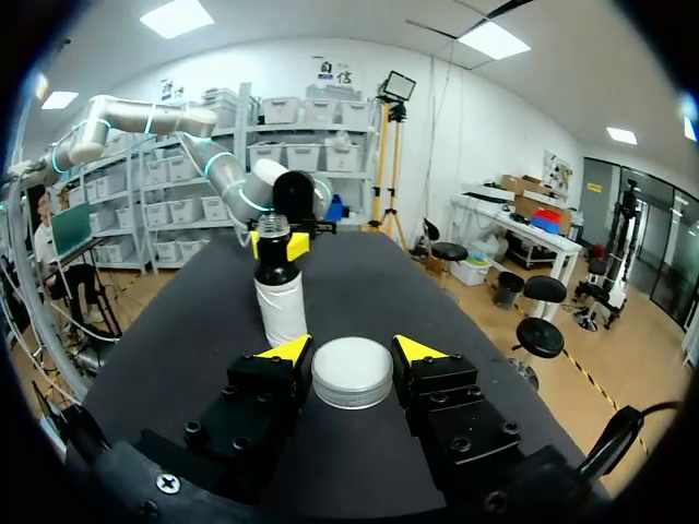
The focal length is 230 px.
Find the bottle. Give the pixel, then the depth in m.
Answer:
(280, 290), 0.272 m

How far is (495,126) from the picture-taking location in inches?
92.37

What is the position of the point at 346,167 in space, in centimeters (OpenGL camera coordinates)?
(-6.7, 75.8, -183.5)

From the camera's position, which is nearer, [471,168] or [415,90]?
[415,90]

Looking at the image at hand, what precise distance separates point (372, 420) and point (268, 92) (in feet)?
8.747

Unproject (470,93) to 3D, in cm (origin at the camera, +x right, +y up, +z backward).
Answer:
(148.6, 211.6, -212.3)

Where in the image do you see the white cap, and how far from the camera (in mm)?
(353, 373), 90 mm

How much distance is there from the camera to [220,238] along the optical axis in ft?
2.553

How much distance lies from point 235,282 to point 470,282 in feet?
7.301

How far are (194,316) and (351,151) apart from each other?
1736mm

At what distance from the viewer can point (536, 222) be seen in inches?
59.77

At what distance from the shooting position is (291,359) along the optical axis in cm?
8.6

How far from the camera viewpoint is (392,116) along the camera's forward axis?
182.7 cm

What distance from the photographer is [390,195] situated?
7.789ft

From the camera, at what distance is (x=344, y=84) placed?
193.2 centimetres

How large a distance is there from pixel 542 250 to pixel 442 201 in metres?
1.764

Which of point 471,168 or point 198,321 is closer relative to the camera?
point 198,321

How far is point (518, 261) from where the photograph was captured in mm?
2754

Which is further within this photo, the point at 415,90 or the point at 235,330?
the point at 415,90
